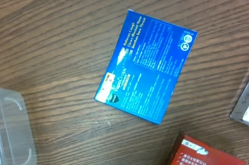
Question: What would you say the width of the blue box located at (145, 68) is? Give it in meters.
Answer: 0.078 m.

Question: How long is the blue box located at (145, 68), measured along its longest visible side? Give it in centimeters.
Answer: 11.1 cm.

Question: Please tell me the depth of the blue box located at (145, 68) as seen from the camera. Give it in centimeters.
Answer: 25.1 cm.

